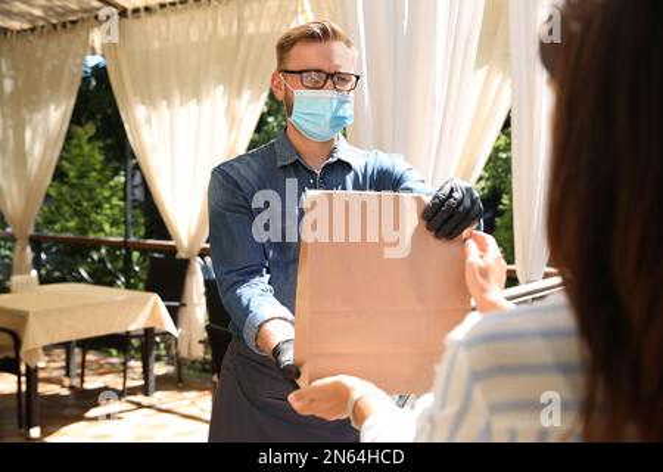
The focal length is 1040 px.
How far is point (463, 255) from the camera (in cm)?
160.2
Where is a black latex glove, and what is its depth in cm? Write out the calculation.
Location: (453, 210)
Edge pixels: (432, 232), (473, 188)
Span in the image = √((473 − 432)² + (232 − 188)²) = 60 px
Actual span ≈ 9.3 cm
Depth = focal length × actual span ÷ span in the image = 1040 × 9.3 ÷ 60 = 161.2 cm
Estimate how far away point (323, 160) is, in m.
2.032
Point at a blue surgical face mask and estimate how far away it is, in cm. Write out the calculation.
Location: (321, 114)
Edge pixels: (292, 114), (352, 112)
Span in the image = √((352 − 292)² + (114 − 112)²) = 60 px
Actual span ≈ 11.8 cm
Depth = focal length × actual span ÷ span in the image = 1040 × 11.8 ÷ 60 = 204.5 cm
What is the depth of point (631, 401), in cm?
116.0
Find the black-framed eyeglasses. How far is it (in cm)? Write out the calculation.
Location: (323, 78)
Edge pixels: (279, 71), (358, 81)
Span in the image = √((358 − 279)² + (81 − 71)²) = 80 px
Actual span ≈ 15.4 cm
Depth = focal length × actual span ÷ span in the image = 1040 × 15.4 ÷ 80 = 200.2 cm
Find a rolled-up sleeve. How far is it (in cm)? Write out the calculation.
Location: (240, 260)
Edge pixels: (217, 168), (264, 353)
Span in the image = √((264 − 217)² + (353 − 168)²) = 191 px
Actual span ≈ 34.3 cm
Depth = focal length × actual span ÷ span in the image = 1040 × 34.3 ÷ 191 = 186.8 cm
